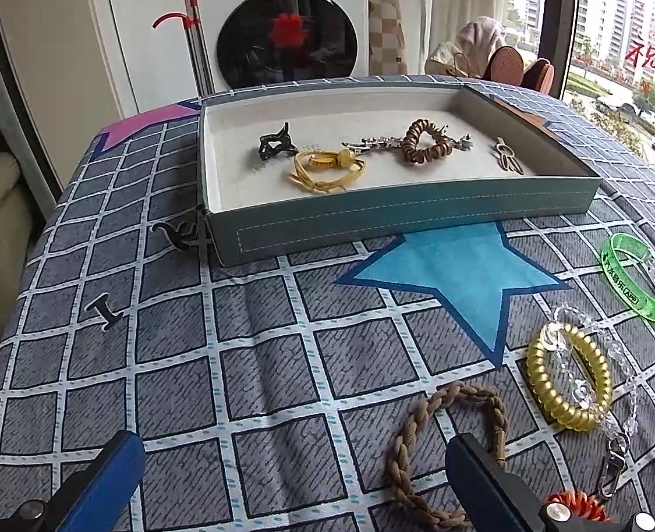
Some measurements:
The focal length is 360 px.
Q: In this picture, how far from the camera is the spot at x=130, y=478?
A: About 8.0 centimeters.
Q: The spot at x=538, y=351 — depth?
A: About 14.2 centimeters.
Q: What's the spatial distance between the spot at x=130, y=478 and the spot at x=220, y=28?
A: About 127.5 centimeters.
